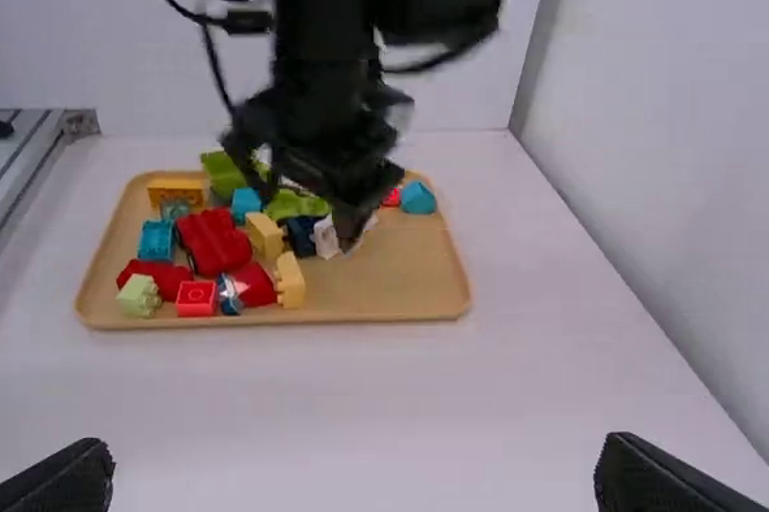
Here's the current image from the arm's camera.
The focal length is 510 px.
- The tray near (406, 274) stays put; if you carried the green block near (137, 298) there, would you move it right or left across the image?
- Right.
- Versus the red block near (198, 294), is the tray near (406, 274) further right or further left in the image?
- Right.
